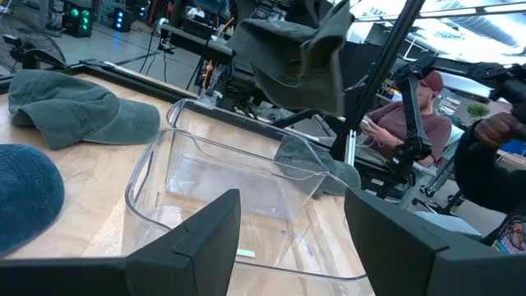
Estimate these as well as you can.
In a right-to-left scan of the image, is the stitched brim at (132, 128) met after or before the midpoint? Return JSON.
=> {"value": "after"}
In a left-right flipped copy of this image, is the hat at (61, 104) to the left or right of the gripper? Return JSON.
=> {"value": "right"}
